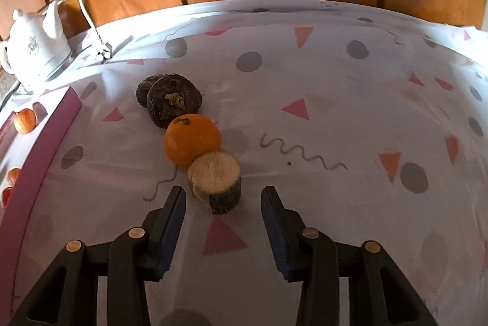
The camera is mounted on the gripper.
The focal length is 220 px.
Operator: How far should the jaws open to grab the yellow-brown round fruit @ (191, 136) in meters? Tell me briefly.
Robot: About 0.039 metres.
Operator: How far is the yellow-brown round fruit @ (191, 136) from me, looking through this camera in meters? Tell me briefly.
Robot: The yellow-brown round fruit @ (191, 136) sits about 0.142 metres away.
